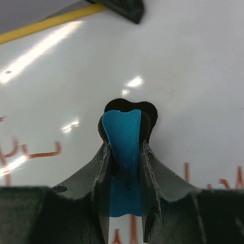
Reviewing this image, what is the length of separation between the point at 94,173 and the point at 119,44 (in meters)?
0.097

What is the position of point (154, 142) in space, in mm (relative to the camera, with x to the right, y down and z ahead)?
(25, 16, 167)

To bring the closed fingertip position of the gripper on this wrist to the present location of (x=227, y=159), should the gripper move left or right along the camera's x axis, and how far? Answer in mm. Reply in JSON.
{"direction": "right", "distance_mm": 84}

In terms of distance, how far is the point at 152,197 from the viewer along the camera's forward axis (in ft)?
0.273

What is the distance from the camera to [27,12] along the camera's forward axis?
0.557 meters

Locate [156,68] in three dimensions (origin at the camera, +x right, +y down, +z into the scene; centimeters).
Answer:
(2.6, -3.9, 16.0)

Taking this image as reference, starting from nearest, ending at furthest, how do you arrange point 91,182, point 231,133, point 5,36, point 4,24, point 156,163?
point 91,182
point 156,163
point 5,36
point 231,133
point 4,24

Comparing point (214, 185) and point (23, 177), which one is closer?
point (23, 177)

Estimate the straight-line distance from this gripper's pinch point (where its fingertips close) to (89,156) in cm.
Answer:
2.8

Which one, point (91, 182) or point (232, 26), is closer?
point (91, 182)

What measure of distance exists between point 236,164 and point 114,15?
0.490ft

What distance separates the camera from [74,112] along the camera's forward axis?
15.5cm

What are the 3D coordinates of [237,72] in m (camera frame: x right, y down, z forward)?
(0.090, -0.038, 0.168)

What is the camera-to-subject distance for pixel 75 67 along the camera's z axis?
152mm

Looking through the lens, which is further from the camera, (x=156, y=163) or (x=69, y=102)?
(x=69, y=102)

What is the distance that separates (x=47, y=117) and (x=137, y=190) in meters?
0.079

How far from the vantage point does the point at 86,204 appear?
0.216 ft

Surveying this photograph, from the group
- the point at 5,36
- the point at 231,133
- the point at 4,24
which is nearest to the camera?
the point at 5,36

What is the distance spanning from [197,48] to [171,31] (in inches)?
0.93

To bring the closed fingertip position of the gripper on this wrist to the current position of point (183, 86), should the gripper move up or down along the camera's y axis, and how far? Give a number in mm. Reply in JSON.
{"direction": "up", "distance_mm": 44}

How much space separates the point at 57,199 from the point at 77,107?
118mm

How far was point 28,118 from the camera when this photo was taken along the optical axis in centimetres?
15.4

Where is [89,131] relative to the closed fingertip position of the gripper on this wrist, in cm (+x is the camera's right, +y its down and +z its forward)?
(-2.5, -1.1, 0.7)

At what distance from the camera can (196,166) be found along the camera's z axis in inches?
6.85

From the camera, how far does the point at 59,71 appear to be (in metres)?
0.152

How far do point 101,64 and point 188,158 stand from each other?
0.322 feet

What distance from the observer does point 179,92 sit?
0.540ft
